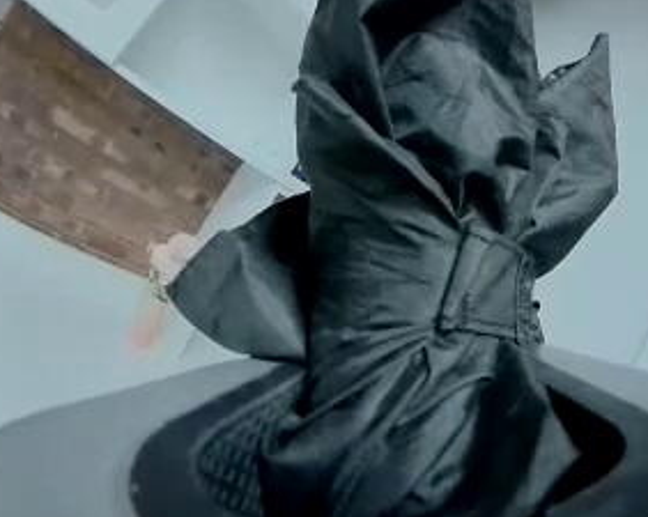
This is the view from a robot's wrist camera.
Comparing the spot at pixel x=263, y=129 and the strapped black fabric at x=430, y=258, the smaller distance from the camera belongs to the strapped black fabric at x=430, y=258.
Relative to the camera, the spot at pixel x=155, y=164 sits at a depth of 35.4 inches.
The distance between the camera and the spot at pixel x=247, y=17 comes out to 29.4 inches.
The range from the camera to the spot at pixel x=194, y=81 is 30.5 inches.
